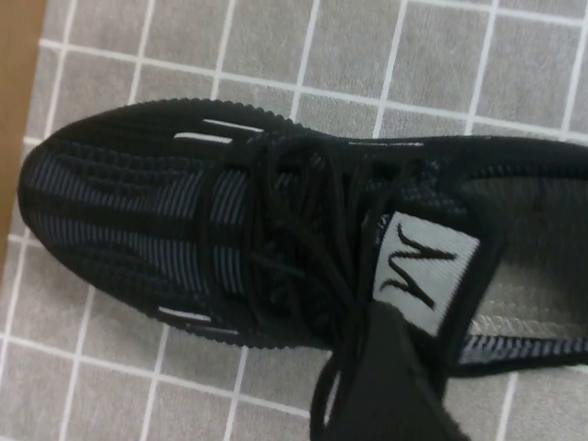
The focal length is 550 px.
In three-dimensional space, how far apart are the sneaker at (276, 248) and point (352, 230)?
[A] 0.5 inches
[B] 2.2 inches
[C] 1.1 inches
[C]
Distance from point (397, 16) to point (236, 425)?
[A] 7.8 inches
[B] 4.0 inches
[A]
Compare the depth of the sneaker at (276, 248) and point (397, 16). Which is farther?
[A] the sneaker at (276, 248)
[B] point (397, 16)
[B]
